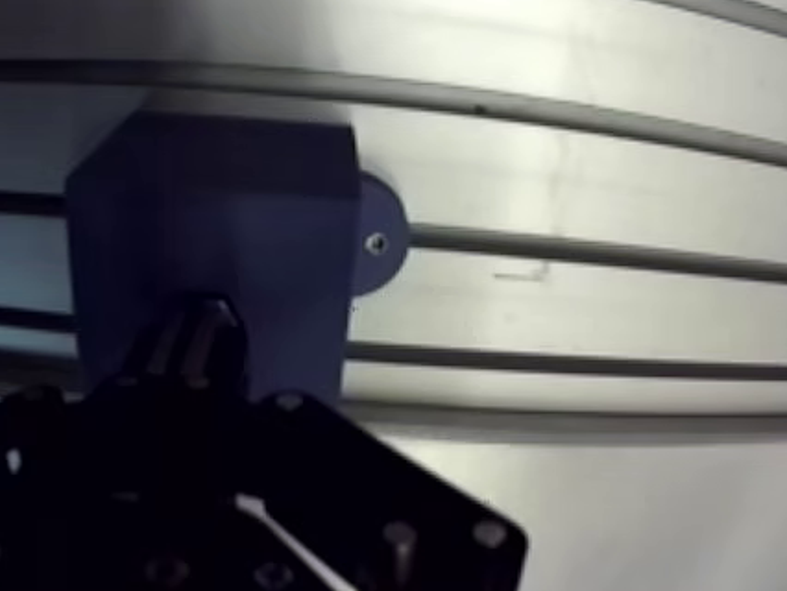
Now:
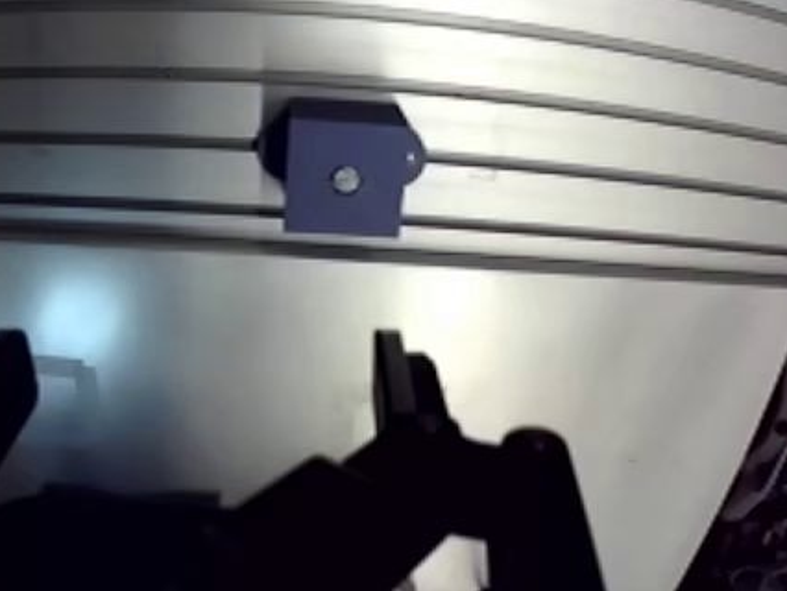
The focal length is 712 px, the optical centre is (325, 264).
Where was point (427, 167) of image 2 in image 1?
[411, 257]
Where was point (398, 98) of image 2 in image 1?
[354, 117]
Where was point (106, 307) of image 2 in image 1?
out of view
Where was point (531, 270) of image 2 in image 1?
[595, 439]
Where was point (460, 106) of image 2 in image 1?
[483, 135]
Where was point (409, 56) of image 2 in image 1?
[377, 27]
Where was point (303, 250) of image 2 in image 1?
hidden
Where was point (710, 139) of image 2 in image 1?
out of view
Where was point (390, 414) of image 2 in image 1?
moved
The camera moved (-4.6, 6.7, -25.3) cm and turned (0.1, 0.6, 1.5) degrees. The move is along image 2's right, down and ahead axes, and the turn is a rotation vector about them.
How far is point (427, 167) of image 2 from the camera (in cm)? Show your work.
In image 1: (411, 257)
Lens distortion: small
Corrected for the turn = (411, 257) rotated by (-0.1, -0.6, -1.5) degrees = (403, 256)
Parallax in y = 256 − 167 = 89 px
Pixels from centre = 256 − 264 = -8 px
Depth = (focal length × move down − pixels from centre × move ahead) / parallax = (712 × 6.7 − (-8) × (-25.3)) / 89 = (4770.4 − 202.4) / 89 = 4568 / 89 = 51.3 cm
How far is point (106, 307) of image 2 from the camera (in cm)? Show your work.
In image 1: out of view, so can't triangulate
Estimated depth ≈ 54.2 cm
